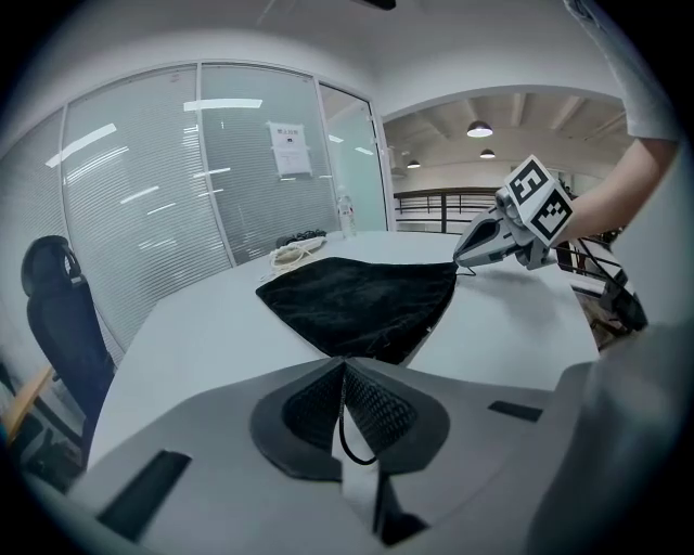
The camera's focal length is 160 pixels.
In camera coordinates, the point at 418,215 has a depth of 343 cm.
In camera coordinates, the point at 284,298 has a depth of 31 cm.
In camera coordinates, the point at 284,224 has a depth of 128 cm.
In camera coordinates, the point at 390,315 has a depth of 21 cm.
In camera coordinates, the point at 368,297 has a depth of 26 cm.
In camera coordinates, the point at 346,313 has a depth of 23 cm.
